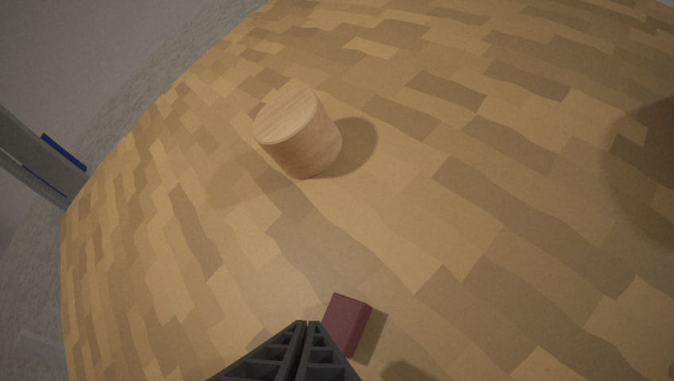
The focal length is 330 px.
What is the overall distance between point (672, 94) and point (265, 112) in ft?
1.056

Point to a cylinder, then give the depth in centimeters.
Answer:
(297, 133), 21.5 centimeters

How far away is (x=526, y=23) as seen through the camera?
24.7 cm

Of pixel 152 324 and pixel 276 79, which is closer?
pixel 152 324

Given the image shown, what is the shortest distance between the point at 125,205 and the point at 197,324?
233 mm

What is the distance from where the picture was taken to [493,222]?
0.174 m

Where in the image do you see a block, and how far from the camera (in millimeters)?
[346, 322], 165 millimeters

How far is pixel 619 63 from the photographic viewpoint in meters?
0.183

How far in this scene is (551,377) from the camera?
0.387ft

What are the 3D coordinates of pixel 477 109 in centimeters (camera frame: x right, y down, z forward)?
(10.2, -5.8, 22.0)

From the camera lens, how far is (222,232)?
0.856 feet

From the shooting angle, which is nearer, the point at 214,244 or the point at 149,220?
the point at 214,244

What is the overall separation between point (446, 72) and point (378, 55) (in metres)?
0.077

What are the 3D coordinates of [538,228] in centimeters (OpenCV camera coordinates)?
(11.3, 2.1, 16.0)

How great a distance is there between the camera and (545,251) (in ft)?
0.499

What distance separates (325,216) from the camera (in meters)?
0.226

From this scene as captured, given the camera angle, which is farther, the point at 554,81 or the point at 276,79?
the point at 276,79

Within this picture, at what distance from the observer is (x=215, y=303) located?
0.737 ft

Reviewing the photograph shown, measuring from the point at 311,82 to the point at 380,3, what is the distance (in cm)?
15.3
